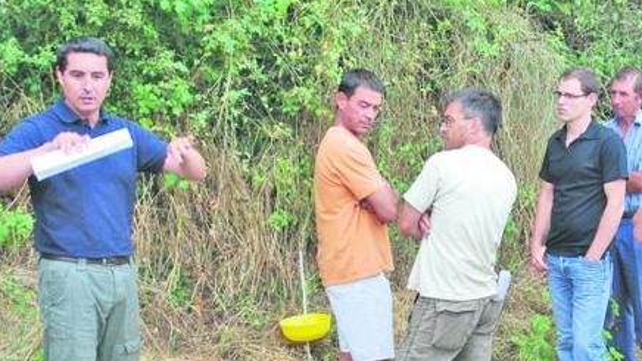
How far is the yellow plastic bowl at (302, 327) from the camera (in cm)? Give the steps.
Opposite edges: (280, 332), (332, 323)
Physical size ≈ 31.2 cm
Apparent size = √((332 − 280)² + (332 − 323)²) = 53 px
Focal length ≈ 990 px
Depth = focal length × physical size ÷ apparent size = 990 × 31.2 ÷ 53 = 582.8 cm
